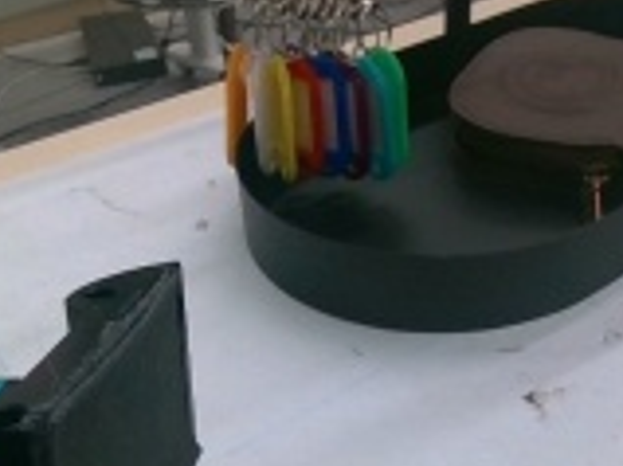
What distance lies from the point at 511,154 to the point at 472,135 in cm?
1.8

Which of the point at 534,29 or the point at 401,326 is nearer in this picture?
the point at 401,326

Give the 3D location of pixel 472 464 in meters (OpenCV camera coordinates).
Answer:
(0.044, 0.062, 0.223)

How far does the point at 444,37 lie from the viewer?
1.293ft

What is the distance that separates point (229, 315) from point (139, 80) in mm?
1987

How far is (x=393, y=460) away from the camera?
0.227 m

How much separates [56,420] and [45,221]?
11.74 inches

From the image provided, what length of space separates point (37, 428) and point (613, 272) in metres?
0.243

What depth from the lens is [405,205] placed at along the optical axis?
1.104 ft

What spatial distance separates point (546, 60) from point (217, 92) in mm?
201

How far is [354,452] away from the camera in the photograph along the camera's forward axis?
0.231m

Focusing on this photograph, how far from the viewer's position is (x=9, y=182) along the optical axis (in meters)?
0.388

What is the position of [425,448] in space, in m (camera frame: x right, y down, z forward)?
(0.032, 0.060, 0.229)

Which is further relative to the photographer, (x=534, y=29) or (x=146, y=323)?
(x=534, y=29)

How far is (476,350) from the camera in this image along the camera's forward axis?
0.858 ft

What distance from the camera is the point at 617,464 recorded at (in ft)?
0.710

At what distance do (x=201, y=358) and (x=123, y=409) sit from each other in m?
0.190

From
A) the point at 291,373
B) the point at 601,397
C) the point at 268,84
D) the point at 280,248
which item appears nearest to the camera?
the point at 601,397

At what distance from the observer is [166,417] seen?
0.314 ft

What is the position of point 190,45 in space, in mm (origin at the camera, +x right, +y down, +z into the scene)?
(-281, -443, 2115)

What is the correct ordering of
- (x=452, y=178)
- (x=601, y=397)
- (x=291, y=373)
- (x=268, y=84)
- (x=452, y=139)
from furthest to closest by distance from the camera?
(x=452, y=139), (x=452, y=178), (x=268, y=84), (x=291, y=373), (x=601, y=397)

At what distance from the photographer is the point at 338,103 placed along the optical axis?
312 mm

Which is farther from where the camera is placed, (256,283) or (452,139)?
(452,139)
